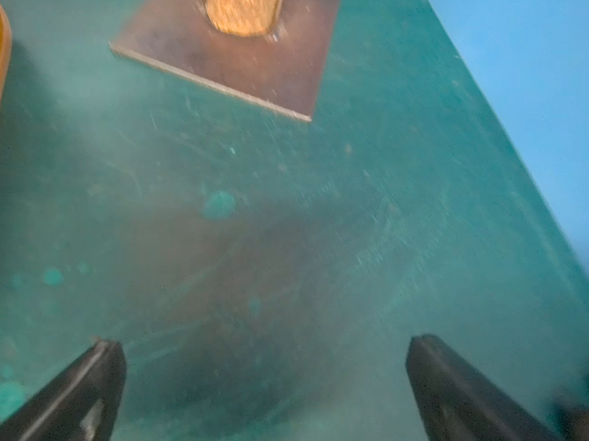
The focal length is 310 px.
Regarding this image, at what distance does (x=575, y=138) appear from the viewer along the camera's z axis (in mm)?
234

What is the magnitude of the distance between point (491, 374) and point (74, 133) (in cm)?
27.3

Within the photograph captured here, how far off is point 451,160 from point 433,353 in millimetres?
190

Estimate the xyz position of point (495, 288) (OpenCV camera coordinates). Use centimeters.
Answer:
(12.6, 3.9, 21.6)

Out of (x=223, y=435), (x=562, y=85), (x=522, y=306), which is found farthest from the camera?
(x=562, y=85)

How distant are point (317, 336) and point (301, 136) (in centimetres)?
12.2

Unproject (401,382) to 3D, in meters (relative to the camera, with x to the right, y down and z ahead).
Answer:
(0.054, 0.078, 0.176)

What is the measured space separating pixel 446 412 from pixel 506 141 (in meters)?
0.252

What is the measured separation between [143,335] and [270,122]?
147mm

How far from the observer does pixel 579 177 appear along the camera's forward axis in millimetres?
233

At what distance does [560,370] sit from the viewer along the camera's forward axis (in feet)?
0.677

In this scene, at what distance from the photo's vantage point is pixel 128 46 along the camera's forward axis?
20.0cm

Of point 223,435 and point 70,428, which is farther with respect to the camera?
point 223,435

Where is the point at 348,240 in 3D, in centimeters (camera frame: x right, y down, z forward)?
(3.2, 1.1, 19.7)

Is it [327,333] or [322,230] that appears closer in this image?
[327,333]

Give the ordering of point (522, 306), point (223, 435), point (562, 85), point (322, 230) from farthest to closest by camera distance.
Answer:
point (562, 85), point (522, 306), point (322, 230), point (223, 435)

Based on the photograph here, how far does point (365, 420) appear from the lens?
16.4 cm

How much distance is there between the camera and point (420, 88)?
0.272 metres

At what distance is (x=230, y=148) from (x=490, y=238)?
0.616 feet

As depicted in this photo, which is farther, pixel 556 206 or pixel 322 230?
pixel 556 206

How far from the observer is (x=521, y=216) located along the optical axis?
0.248 m

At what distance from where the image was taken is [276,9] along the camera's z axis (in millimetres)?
228

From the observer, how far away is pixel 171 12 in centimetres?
22.4
